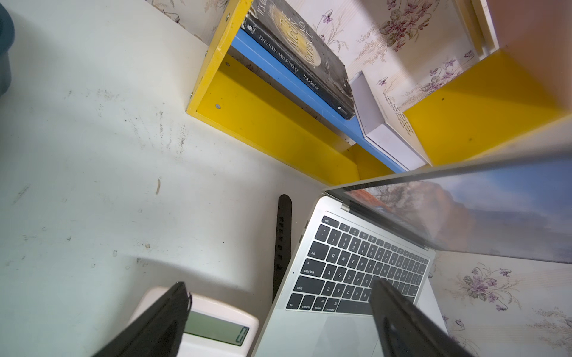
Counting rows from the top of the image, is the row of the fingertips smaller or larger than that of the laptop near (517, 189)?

larger

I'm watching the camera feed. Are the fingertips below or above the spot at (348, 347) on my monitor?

above

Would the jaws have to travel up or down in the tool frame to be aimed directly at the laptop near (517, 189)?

up

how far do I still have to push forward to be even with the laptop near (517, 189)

38 mm

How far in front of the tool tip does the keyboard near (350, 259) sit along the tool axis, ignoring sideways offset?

107 mm

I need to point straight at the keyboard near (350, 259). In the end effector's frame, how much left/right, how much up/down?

80 mm right / 102 mm down

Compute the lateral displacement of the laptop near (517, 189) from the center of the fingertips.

136 mm right

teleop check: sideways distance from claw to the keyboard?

80 mm right

